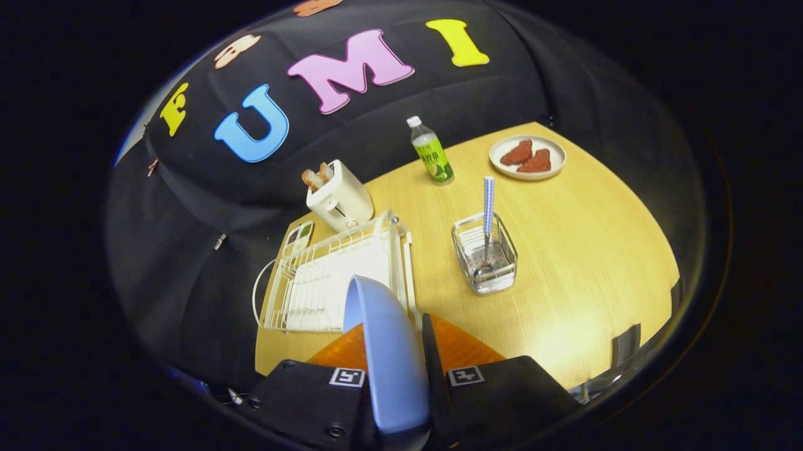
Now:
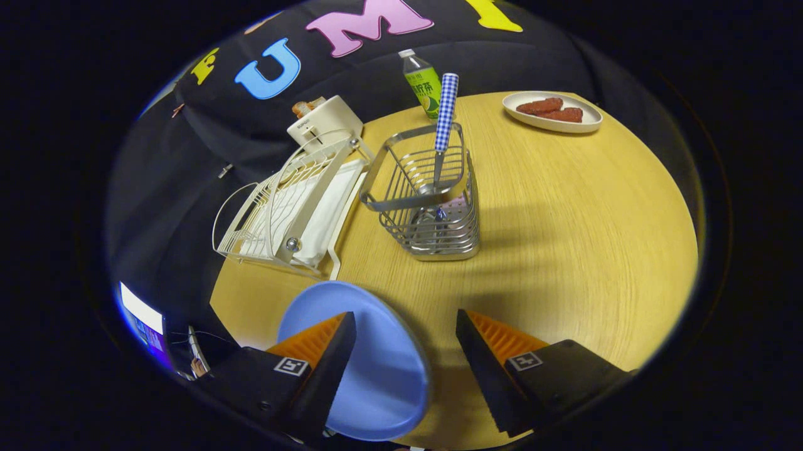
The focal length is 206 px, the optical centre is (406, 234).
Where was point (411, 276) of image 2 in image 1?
[480, 310]
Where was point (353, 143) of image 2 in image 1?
[394, 218]
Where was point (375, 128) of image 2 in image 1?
[378, 189]
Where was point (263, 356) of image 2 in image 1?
on the gripper
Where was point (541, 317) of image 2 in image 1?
[562, 304]
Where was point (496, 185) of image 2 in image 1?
[510, 236]
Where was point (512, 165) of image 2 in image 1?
[515, 219]
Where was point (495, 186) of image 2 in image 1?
[510, 238]
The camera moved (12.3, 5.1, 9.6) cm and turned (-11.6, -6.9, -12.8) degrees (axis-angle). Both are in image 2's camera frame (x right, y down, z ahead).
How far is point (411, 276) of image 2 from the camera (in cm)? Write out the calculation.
Match in image 1: (480, 310)
Lens distortion: too large to triangulate
Depth ≈ 19.7 cm
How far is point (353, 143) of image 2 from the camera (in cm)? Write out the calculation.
Match in image 1: (394, 218)
Lens distortion: too large to triangulate
Depth ≈ 28.3 cm
